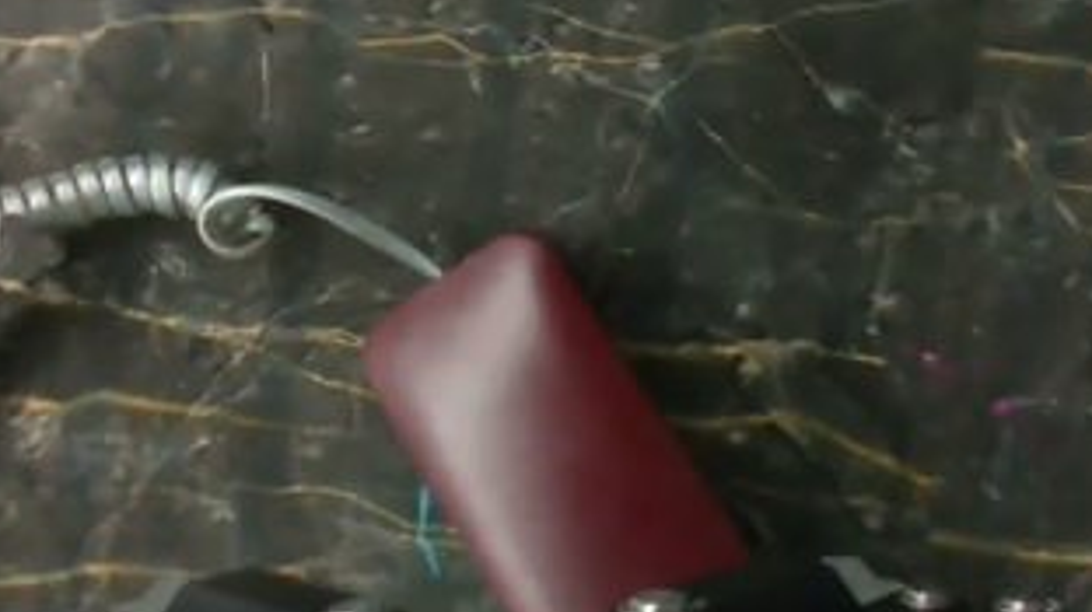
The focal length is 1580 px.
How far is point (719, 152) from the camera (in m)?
0.342
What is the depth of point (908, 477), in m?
0.341
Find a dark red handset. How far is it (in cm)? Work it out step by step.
Pixel: (544, 449)
Endpoints: (446, 513), (640, 388)
Size in pixels = √((640 - 446)² + (513 - 388)²) = 231 px
True size ≈ 4.7 cm
Distance from the camera = focal length × true size / size in pixels = 1580 × 4.7 / 231 = 32.1 cm
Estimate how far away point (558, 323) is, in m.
0.319
